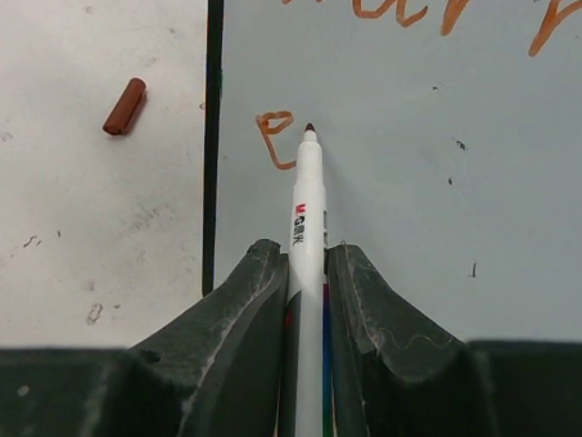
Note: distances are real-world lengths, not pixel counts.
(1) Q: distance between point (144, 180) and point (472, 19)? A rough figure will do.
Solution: Approximately 24 centimeters
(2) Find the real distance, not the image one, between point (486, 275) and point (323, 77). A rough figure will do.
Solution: Approximately 8 centimeters
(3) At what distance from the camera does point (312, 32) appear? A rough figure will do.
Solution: Approximately 17 centimeters
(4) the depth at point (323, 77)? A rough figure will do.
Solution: Approximately 17 centimeters
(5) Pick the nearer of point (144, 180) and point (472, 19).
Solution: Point (472, 19)
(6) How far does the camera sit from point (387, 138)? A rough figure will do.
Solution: Approximately 17 centimeters
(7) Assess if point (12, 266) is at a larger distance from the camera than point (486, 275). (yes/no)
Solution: Yes
